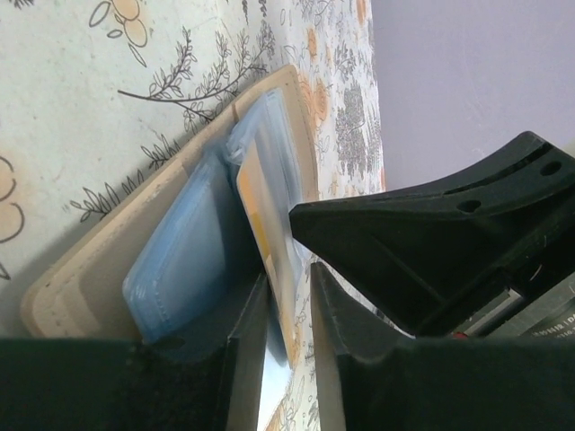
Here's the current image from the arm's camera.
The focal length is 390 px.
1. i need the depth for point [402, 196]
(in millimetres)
177 millimetres
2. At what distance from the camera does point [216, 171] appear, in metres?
0.131 metres
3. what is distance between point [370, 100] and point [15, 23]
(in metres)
0.473 metres
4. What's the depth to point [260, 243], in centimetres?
14.4 centimetres
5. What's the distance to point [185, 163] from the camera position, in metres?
0.125 metres
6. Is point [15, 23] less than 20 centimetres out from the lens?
yep
